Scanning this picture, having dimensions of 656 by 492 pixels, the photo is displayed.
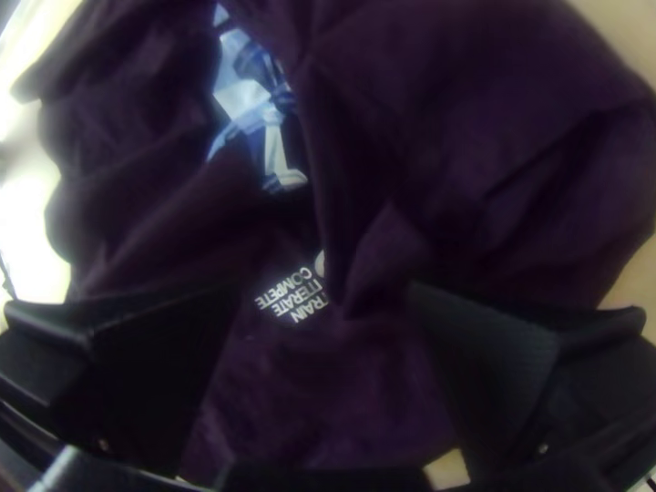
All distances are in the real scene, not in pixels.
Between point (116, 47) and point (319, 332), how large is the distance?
0.288m

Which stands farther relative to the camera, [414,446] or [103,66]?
[103,66]

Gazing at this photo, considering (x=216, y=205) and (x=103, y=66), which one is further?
(x=103, y=66)

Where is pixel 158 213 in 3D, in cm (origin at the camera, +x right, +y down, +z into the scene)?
(-9.9, -1.7, 16.4)

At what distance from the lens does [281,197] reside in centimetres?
17.1

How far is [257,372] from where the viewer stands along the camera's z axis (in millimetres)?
177

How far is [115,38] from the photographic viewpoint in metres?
0.186

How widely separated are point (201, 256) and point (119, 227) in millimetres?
61

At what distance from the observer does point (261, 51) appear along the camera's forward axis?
0.172 m

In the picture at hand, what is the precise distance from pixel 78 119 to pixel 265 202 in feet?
0.639

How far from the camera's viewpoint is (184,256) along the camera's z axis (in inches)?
6.79

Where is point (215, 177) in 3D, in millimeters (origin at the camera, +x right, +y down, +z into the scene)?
(-61, -36, 159)

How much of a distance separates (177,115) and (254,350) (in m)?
0.164

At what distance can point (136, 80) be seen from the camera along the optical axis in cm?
18.9

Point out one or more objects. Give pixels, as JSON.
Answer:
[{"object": "dark cloth", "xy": [472, 137]}]

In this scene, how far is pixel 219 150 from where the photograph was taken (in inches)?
6.81

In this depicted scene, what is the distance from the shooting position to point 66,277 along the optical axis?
0.726ft
